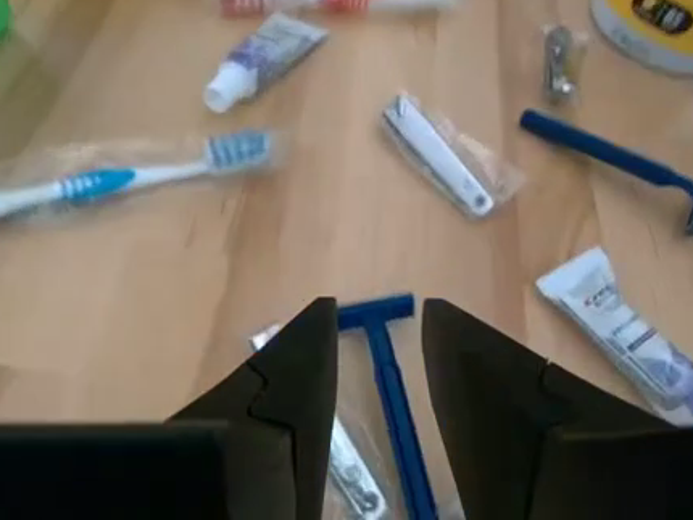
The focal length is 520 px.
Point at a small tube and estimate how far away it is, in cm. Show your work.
Pixel: (263, 61)
Edge pixels: (243, 42), (275, 79)
Size in the image = sqrt((275 - 243)^2 + (79 - 42)^2) = 49 px
Physical size ≈ 2.7 cm
Distance from the camera = focal length * physical size / size in the image = 520 * 2.7 / 49 = 28.7 cm
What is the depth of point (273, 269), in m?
0.237
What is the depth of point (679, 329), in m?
0.248
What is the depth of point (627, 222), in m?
0.280
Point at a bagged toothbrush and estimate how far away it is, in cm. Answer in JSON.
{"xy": [81, 185], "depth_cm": 23.5}
